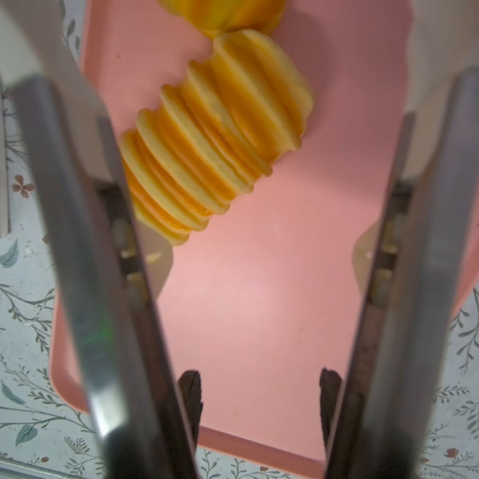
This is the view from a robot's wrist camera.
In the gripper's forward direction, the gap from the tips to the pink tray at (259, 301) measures 3.7 inches.
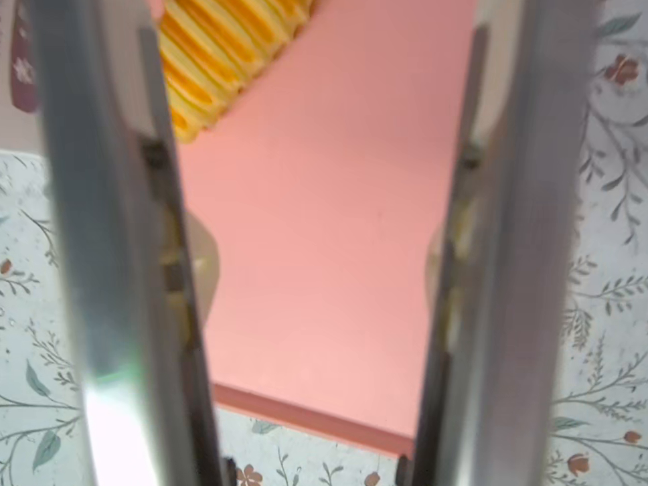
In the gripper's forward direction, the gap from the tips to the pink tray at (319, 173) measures 7.7 inches.
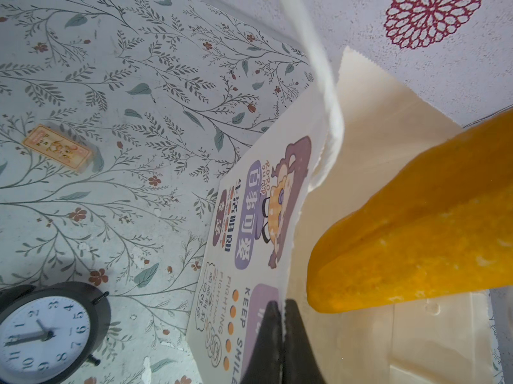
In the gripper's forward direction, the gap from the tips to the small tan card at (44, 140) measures 7.7 inches.
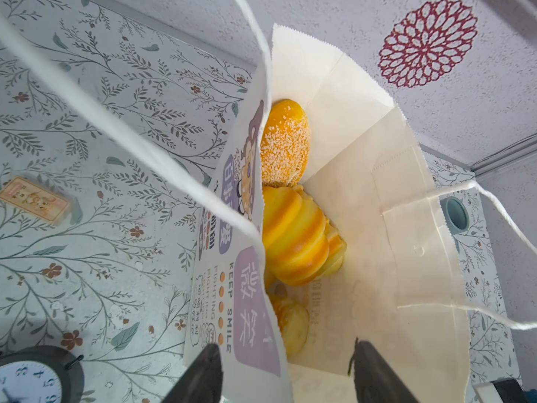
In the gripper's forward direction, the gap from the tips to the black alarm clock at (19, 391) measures 3.0 inches.
